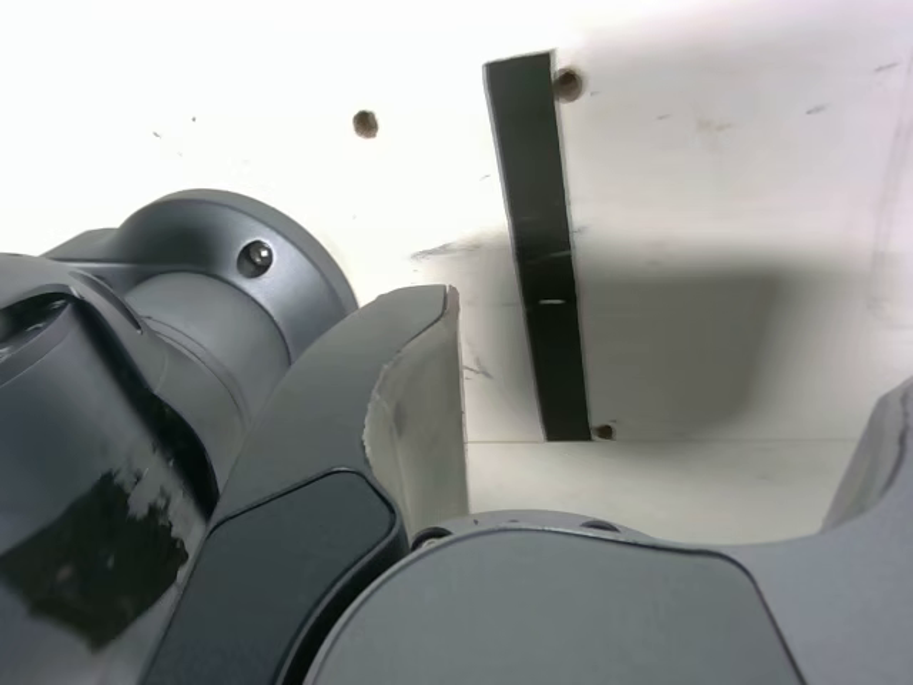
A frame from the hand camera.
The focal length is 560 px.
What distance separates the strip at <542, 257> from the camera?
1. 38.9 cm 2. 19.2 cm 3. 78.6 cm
2
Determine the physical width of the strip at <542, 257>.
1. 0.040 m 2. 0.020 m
2
